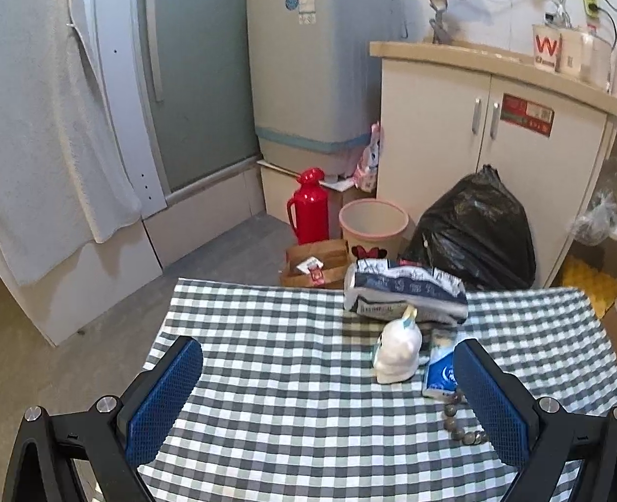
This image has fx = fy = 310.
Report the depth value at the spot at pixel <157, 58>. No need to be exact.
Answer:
0.83 m.
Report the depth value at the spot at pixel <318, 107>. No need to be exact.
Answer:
0.95 m.
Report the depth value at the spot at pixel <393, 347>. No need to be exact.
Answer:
0.25 m.
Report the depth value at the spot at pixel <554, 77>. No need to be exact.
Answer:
0.46 m.
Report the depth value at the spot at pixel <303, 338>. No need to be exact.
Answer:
0.31 m.
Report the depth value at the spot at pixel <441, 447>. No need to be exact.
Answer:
0.21 m.
